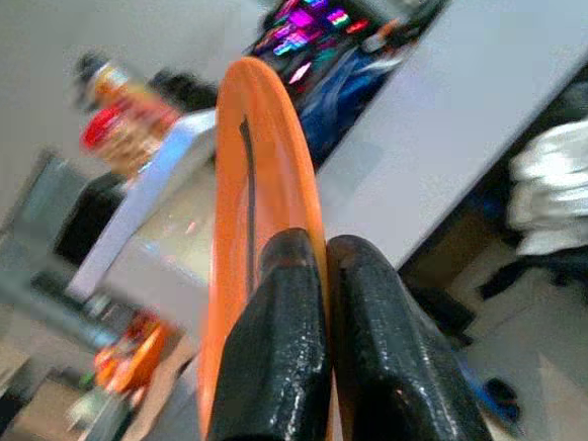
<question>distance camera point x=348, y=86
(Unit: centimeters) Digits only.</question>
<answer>119.2</answer>
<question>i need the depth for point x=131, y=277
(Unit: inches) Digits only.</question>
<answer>26.6</answer>
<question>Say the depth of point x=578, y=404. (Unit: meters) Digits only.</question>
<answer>0.967</answer>
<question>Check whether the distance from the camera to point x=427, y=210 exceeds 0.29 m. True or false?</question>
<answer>True.</answer>
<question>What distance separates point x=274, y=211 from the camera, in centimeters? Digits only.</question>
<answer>15.0</answer>
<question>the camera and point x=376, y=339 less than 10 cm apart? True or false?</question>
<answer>True.</answer>
